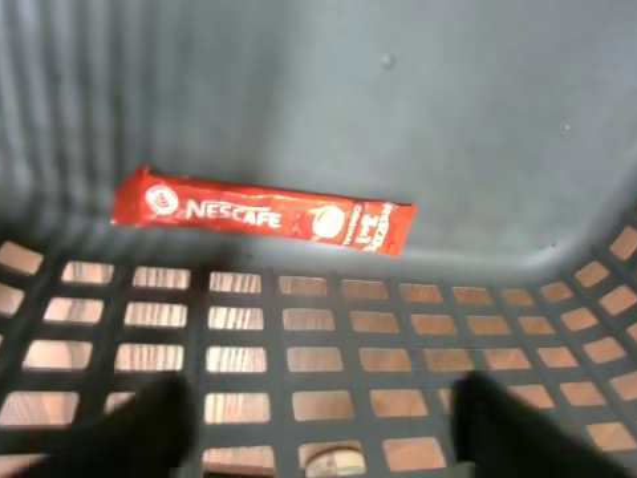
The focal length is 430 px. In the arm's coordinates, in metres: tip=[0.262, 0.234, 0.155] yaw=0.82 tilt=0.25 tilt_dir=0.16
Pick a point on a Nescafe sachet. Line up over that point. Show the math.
Nescafe sachet: pixel (262, 219)
Going straight down, the gripper lands at: (269, 146)
Error right in the image: about -0.006 m
Error up in the image: about -0.039 m
Image right, in the arm's axes = (cos(yaw), sin(yaw)) = (cos(0.82), sin(0.82)) = (0.682, 0.731)
Image up, in the arm's axes = (-sin(yaw), cos(yaw)) = (-0.731, 0.682)
Move = error right * image right + error up * image up = -0.006 * (0.682, 0.731) + (-0.039) * (-0.731, 0.682) = (0.024, -0.031) m
Target = tip + move = (0.262, 0.234) + (0.024, -0.031) = (0.286, 0.203) m
Distance to move = sqrt(0.024^2 + (-0.031)^2) = 0.039 m
Lined up before the move (within 0.02 m)? 0.039 >= 0.02, so no
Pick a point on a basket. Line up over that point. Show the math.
Basket: pixel (459, 106)
Going straight down, the gripper lands at: (269, 146)
Error right in the image: about 0.095 m
Error up in the image: about 0.016 m
Image right, in the arm's axes = (cos(yaw), sin(yaw)) = (cos(0.82), sin(0.82)) = (0.682, 0.731)
Image up, in the arm's axes = (-sin(yaw), cos(yaw)) = (-0.731, 0.682)
Move = error right * image right + error up * image up = 0.095 * (0.682, 0.731) + 0.016 * (-0.731, 0.682) = (0.053, 0.080) m
Target = tip + move = (0.262, 0.234) + (0.053, 0.080) = (0.315, 0.314) m
Distance to move = sqrt(0.053^2 + 0.080^2) = 0.096 m
Lined up before the move (within 0.02 m)? 0.096 >= 0.02, so no
